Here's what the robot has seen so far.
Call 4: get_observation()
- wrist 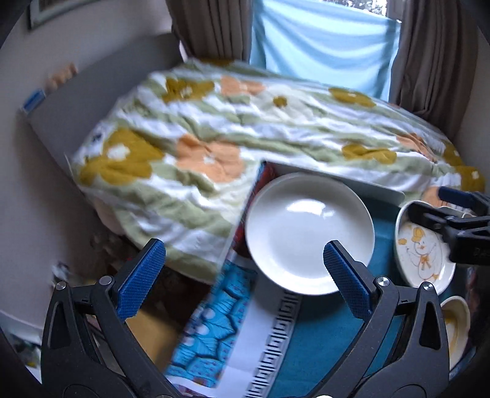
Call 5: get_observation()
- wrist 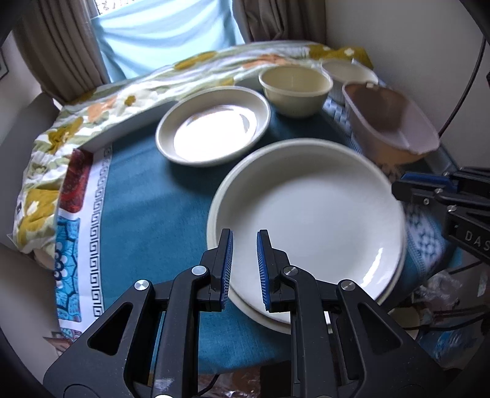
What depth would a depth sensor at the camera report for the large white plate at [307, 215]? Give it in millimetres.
190 millimetres
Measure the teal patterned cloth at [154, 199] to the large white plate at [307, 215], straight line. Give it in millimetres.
196 millimetres
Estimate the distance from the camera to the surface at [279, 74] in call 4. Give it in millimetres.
1073 millimetres
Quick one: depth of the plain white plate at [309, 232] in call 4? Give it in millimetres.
260 millimetres
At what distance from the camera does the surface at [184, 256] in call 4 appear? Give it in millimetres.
439 millimetres
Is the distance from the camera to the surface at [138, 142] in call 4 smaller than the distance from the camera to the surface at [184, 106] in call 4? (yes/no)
Yes
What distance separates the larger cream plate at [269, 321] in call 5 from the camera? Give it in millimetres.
118 millimetres
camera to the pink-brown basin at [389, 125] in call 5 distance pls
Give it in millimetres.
250 millimetres
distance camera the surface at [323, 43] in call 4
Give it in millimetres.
927 millimetres
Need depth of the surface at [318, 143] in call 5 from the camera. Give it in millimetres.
196 millimetres
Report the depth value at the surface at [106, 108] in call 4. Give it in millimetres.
661 millimetres
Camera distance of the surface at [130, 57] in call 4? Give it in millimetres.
703 millimetres
